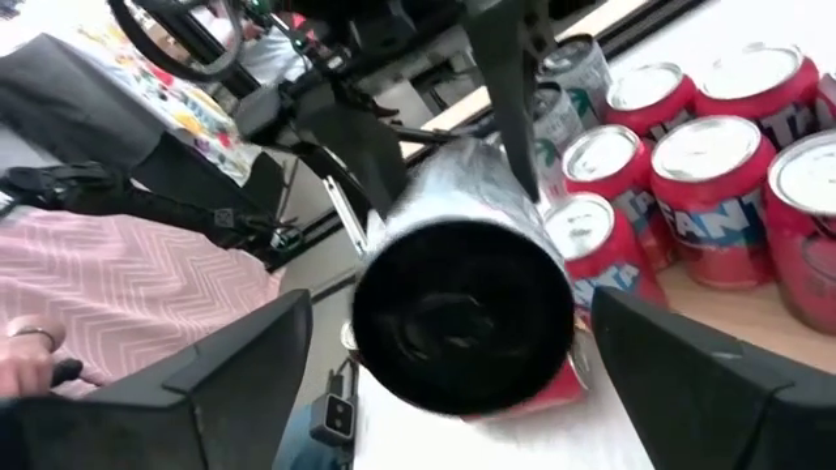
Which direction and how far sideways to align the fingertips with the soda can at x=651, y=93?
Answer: right 16.7 centimeters
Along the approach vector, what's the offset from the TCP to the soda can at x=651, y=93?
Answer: 23.9 centimeters
